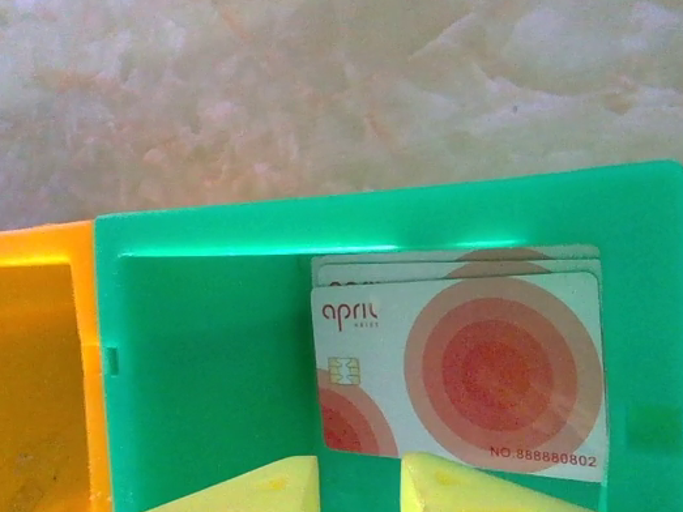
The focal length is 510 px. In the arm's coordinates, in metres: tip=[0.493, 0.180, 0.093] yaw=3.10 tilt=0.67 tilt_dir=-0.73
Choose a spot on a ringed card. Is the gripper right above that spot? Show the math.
Ringed card: pixel (465, 370)
Going straight down, the gripper lands at: (470, 400)
Offset right in the image ≈ -0.001 m
Offset up in the image ≈ 0.009 m
Image right, in the arm's axes = (cos(yaw), sin(yaw)) = (cos(3.10), sin(3.10)) = (-0.999, 0.042)
Image up, in the arm's axes = (-sin(yaw), cos(yaw)) = (-0.042, -0.999)
Move = offset right × image right + offset up × image up = -0.001 × (-0.999, 0.042) + 0.009 × (-0.042, -0.999) = (0.001, -0.009) m
New position = tip + move = (0.493, 0.180) + (0.001, -0.009) = (0.494, 0.171) m
Distance to move = √(0.001² + (-0.009)²) = 0.009 m
Lined up (within 0.02 m)? 0.009 < 0.02, so yes
